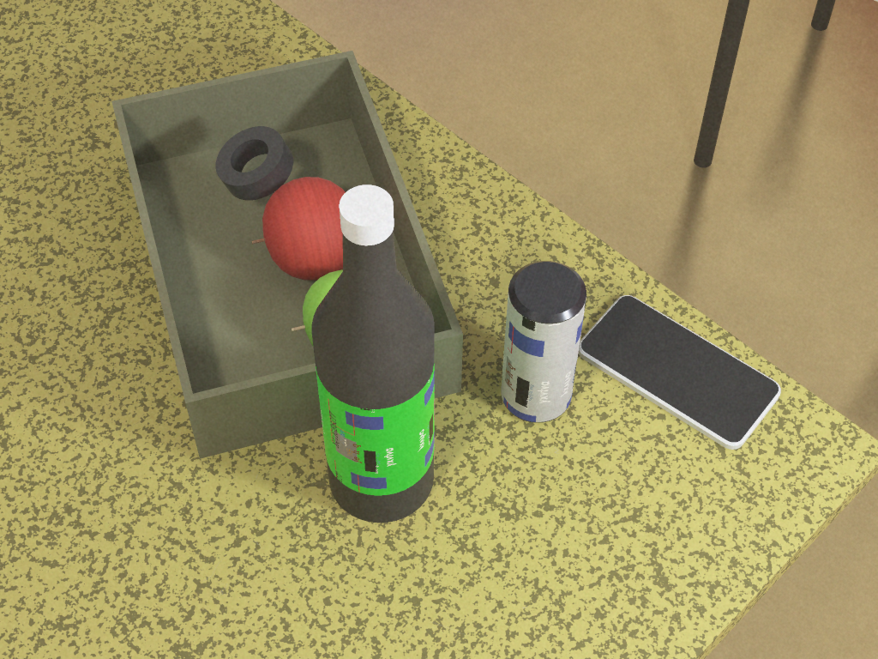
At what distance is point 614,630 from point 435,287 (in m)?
0.27

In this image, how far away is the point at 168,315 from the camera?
1033 millimetres

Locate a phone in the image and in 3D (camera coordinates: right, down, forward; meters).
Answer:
[680, 371], at (0.182, 0.032, 1.087)

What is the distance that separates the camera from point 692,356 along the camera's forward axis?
3.595ft

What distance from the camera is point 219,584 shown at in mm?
993

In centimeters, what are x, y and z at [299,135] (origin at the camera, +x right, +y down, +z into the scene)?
(-11.9, -16.6, 123.3)

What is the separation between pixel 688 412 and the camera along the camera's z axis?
41.99 inches

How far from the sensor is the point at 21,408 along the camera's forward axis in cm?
107.6

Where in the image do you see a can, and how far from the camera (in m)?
(542, 340), 0.980 m

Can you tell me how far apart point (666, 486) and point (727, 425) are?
0.221 ft

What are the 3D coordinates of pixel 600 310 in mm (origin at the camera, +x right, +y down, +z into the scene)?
(127, -15, 1131)

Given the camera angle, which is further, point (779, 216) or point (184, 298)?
point (779, 216)

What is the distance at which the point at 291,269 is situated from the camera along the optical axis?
110.4cm

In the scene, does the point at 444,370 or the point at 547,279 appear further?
the point at 444,370

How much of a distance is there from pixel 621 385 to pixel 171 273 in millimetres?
366

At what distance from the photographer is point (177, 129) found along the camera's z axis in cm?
119.4

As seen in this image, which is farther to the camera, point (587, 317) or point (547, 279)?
point (587, 317)

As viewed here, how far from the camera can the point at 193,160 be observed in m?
1.22

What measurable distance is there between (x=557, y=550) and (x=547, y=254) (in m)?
0.26
